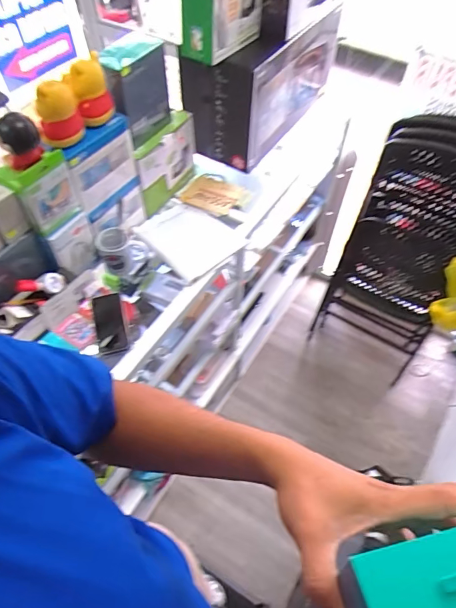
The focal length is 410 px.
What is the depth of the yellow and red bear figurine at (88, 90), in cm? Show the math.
Edge pixels: (76, 61), (107, 122)
Physical size ≈ 13.5 cm
Apparent size = √((107 − 76)² + (122 − 61)²) = 68 px
Depth = focal length × physical size / apparent size = 410 × 13.5 / 68 = 81.4 cm
